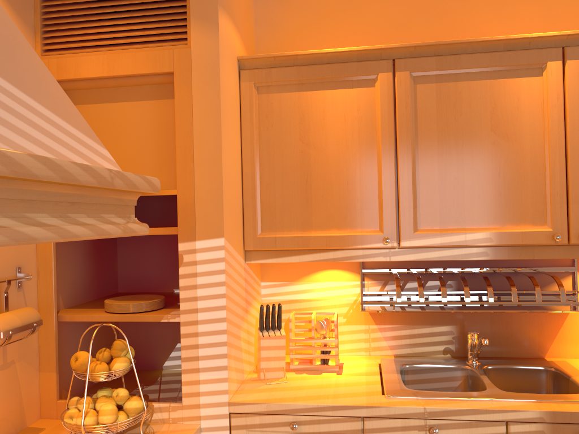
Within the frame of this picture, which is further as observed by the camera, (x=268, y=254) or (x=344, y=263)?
(x=344, y=263)

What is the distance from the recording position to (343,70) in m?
1.92

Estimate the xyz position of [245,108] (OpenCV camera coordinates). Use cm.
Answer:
(-17, -43, 197)

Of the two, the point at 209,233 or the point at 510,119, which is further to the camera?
the point at 510,119

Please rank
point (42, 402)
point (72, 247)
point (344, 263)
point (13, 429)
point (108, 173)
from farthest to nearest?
point (344, 263) → point (72, 247) → point (42, 402) → point (13, 429) → point (108, 173)

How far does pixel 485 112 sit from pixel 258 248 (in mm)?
994

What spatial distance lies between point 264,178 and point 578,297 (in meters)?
1.41

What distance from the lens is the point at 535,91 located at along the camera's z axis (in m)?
1.83

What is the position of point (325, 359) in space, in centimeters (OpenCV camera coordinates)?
(15, 58, 205)

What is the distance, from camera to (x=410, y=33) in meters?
2.20

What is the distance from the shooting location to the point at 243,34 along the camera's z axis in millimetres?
2086

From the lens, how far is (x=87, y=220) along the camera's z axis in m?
0.93

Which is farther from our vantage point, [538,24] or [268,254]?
[538,24]

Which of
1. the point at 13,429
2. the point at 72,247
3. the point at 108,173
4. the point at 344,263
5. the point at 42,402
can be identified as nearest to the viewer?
the point at 108,173

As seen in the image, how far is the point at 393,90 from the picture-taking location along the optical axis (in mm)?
1921

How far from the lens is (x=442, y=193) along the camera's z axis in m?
1.87

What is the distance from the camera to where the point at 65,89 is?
73.1 inches

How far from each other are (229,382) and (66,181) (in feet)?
3.68

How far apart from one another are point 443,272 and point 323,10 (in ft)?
4.20

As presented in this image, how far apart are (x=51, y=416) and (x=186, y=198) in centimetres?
93

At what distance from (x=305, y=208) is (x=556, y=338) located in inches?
47.6

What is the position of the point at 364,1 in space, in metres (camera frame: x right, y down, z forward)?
(0.33, -0.96, 2.24)

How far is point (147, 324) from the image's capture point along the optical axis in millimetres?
2380
